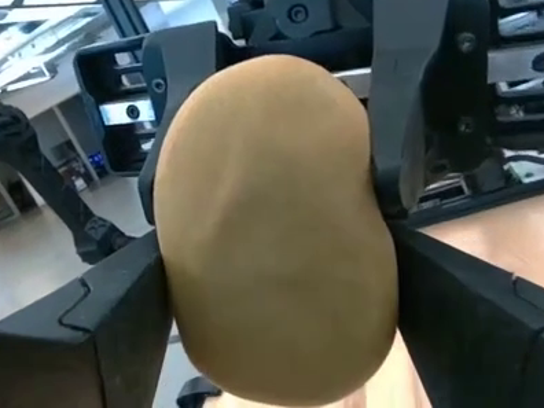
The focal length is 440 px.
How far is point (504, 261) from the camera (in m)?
0.47
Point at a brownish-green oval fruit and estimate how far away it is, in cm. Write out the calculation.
Pixel: (276, 245)
Edges: (163, 256), (377, 213)
Size in pixels = √((377 - 163)² + (256 - 213)²) = 218 px
Actual size ≈ 4.1 cm
Distance from the camera = focal length · actual size / size in pixels = 440 · 4.1 / 218 = 8.3 cm
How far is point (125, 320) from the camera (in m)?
0.07
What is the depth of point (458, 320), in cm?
7.3
